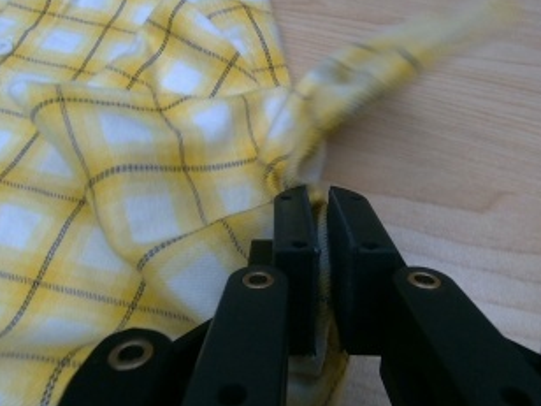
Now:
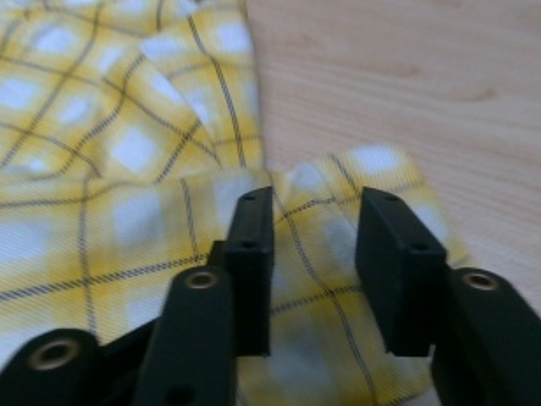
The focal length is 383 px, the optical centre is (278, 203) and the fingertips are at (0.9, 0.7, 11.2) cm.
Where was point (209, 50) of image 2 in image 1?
out of view
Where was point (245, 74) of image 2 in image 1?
[268, 18]
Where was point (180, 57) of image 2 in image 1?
[215, 0]
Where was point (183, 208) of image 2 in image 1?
[245, 118]
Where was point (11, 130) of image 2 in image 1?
[65, 69]
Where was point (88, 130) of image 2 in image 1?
[142, 61]
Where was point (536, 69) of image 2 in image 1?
[502, 19]
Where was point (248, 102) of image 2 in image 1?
[275, 39]
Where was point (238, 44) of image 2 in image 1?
out of view
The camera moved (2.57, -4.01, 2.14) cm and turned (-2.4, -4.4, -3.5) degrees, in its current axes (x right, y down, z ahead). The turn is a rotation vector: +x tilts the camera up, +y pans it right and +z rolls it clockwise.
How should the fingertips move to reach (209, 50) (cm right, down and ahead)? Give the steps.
Same point in image 1: out of view, so can't triangulate
Estimated depth ≈ 15.1 cm
Right of the camera = (x − centre x) × depth ÷ focal length = (209 − 278) × 15.1 ÷ 383 = -2.7 cm
Down from the camera = (y − centre y) × depth ÷ focal length = (50 − 203) × 15.1 ÷ 383 = -6.0 cm
From the fingertips = (right, down, depth) − fingertips = (-2.7, -6.0, 15.1) − (0.9, 0.7, 11.2) = (-3.6, -6.7, 3.9) cm
Would the fingertips close on that exact spot? no
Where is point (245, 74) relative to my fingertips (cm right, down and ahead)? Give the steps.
Same point in image 1: (268, 18)
Lens distortion: small
Corrected for the turn = (268, 18) rotated by (2.4, 4.4, 3.5) degrees = (310, -2)
Disparity in y = -2 − 74 = -76 px
Pixels from centre = -2 − 203 = -205 px
Depth = (focal length × move down − pixels from centre × move ahead) ÷ disparity = (383 × (-4.01) − (-205) × 2.14) ÷ (-76) = (-1535.83 − (-438.7)) ÷ (-76) = -1097.13 ÷ (-76) = 14.4 cm
Right of the camera = (x − centre x) × depth ÷ focal length = (245 − 278) × 14.4 ÷ 383 = -1.2 cm
Down from the camera = (y − centre y) × depth ÷ focal length = (74 − 203) × 14.4 ÷ 383 = -4.9 cm
From the fingertips = (right, down, depth) − fingertips = (-1.2, -4.9, 14.4) − (0.9, 0.7, 11.2) = (-2.1, -5.6, 3.2) cm
Would the fingertips close on that exact spot? no
